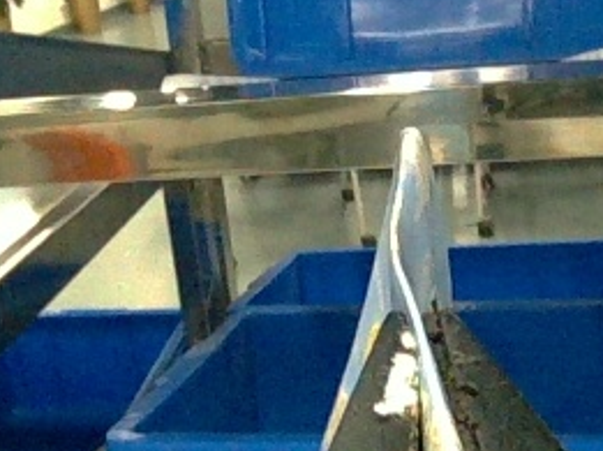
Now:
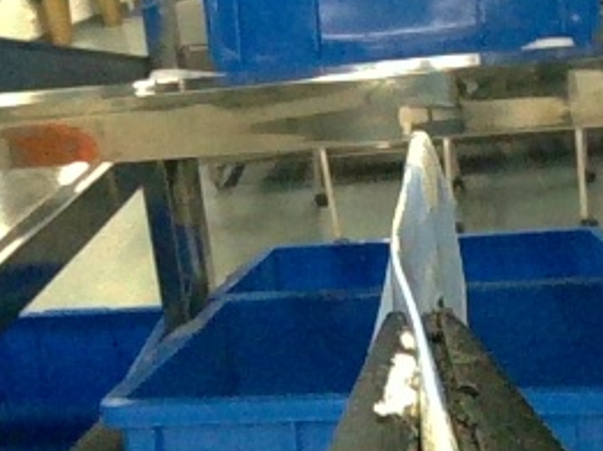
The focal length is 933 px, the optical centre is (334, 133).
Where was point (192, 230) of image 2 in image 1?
[213, 227]
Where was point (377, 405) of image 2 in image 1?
on the gripper
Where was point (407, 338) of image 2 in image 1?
on the gripper
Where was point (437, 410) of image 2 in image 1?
on the gripper
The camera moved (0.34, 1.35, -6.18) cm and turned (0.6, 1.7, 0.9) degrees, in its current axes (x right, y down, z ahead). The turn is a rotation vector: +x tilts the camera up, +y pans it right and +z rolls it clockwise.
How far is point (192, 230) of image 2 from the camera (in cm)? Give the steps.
Match in image 1: (213, 227)
Lens distortion: small
Corrected for the turn = (213, 227) rotated by (-0.6, -1.7, -0.9) degrees = (186, 239)
Disparity in y = 239 - 230 = 9 px, too small to triangulate
Depth ≈ 131.8 cm
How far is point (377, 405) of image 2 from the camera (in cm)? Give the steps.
Match in image 1: it moves with the camera, so can't triangulate
Depth ≈ 8.1 cm
